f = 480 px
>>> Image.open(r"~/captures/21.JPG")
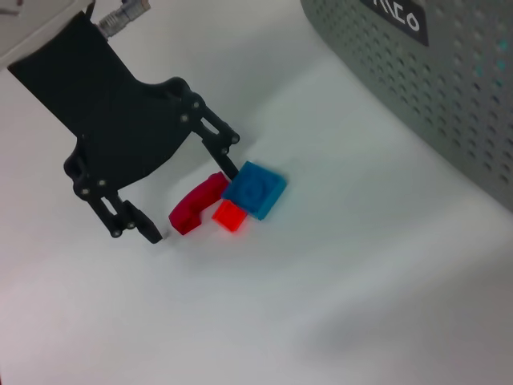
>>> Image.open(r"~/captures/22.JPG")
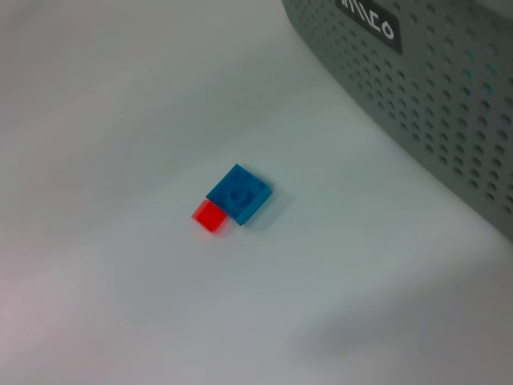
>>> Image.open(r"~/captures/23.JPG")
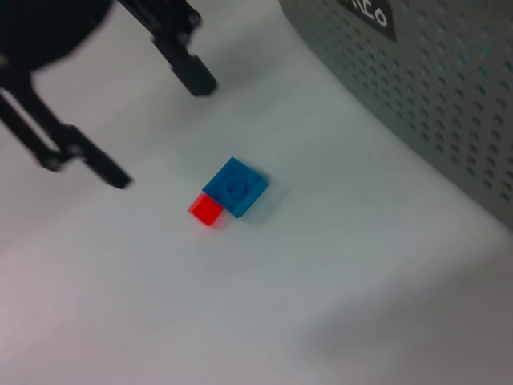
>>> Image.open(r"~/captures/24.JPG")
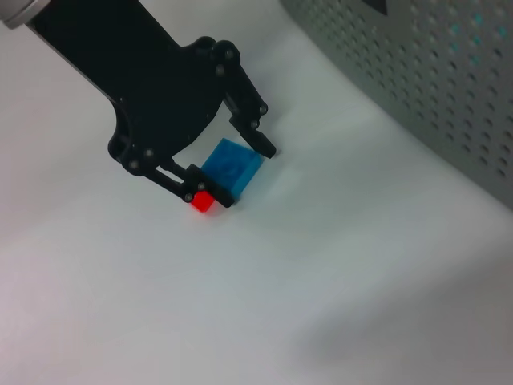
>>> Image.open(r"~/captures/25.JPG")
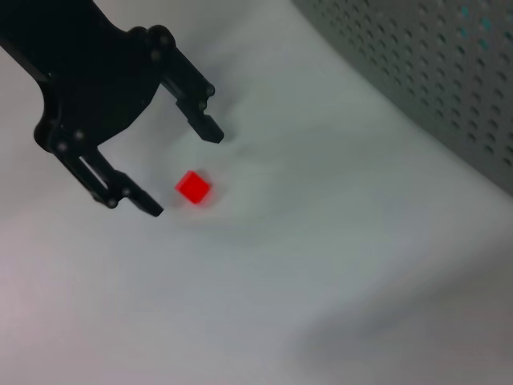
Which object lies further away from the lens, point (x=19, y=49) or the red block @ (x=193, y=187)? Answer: the red block @ (x=193, y=187)
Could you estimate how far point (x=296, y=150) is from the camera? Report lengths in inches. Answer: about 12.3 inches
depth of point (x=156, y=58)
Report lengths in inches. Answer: about 10.0 inches
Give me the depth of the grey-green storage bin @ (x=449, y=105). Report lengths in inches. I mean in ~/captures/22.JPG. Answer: about 8.6 inches
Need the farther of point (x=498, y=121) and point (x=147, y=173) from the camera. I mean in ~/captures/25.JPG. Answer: point (x=147, y=173)
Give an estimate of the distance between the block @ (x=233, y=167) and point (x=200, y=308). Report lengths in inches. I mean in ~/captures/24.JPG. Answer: about 3.7 inches
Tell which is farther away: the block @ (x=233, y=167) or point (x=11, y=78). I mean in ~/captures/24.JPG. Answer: point (x=11, y=78)
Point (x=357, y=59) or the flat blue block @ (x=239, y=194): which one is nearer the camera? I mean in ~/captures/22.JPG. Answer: point (x=357, y=59)
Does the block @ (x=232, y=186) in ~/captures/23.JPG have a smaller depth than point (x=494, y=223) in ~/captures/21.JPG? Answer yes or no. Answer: no
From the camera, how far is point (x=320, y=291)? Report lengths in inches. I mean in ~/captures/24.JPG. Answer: about 10.7 inches
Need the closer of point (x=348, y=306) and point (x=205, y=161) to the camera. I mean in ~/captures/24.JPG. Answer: point (x=348, y=306)
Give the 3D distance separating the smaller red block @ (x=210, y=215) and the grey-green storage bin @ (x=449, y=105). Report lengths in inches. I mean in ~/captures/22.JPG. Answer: about 6.6 inches
